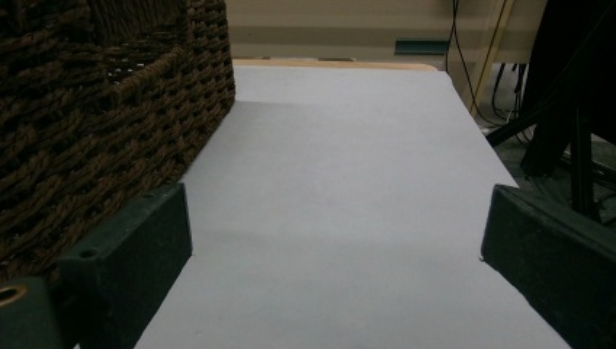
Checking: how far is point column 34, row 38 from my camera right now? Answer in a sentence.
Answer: That's 124 mm.
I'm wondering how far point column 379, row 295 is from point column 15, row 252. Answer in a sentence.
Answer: That's roughly 162 mm.
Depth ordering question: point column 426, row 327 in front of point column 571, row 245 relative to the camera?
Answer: No.
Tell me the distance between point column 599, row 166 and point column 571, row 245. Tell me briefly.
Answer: Just about 1646 mm.
